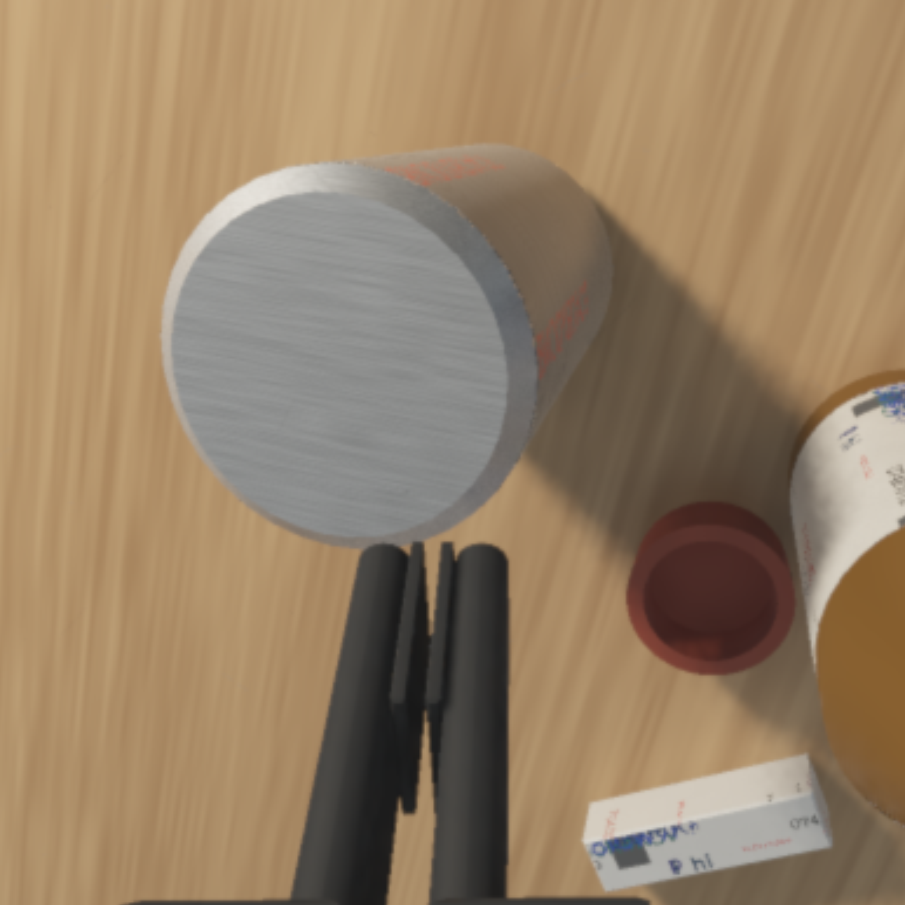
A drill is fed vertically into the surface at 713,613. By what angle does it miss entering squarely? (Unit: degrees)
0 deg

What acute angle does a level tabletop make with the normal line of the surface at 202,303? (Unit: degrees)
90 deg

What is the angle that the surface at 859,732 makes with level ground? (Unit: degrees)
63 deg

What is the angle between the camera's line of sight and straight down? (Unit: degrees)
24 deg

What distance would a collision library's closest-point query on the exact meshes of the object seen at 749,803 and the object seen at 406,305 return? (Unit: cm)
13.7 cm

